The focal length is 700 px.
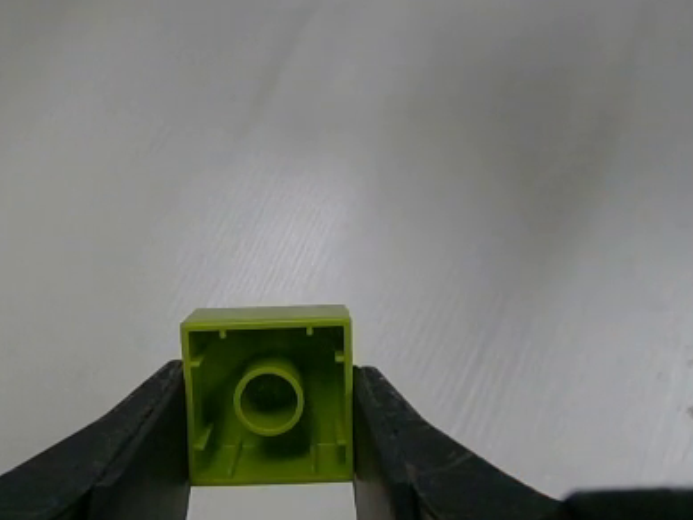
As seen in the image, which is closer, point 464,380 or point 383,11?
point 464,380

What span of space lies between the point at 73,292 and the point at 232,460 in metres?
0.246

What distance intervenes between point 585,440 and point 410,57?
222mm

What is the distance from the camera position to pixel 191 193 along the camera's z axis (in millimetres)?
369

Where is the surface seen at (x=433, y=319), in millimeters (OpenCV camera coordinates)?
(43, 30, 349)

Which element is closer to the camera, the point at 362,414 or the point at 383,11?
the point at 362,414

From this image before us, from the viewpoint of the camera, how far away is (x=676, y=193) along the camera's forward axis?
0.375 m

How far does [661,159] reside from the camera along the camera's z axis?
381 mm

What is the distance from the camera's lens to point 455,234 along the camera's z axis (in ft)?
1.195

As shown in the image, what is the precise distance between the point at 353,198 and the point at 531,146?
0.099 meters

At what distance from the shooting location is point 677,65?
40.0 cm

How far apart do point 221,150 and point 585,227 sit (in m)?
0.194

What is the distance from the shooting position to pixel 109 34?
1.315 feet

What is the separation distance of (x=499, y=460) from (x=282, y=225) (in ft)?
0.519

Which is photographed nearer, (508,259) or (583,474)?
(583,474)

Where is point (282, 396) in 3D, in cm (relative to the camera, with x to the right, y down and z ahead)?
(-1.3, 2.8, 14.0)

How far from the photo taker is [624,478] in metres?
0.327

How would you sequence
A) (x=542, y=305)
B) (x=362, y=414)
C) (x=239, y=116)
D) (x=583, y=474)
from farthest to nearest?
1. (x=239, y=116)
2. (x=542, y=305)
3. (x=583, y=474)
4. (x=362, y=414)

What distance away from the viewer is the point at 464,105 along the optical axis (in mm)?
389

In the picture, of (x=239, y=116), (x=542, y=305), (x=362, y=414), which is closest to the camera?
(x=362, y=414)

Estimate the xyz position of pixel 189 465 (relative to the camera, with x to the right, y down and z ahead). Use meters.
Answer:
(-0.030, 0.039, 0.129)

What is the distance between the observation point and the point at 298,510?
0.318 metres

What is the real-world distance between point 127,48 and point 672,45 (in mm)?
305
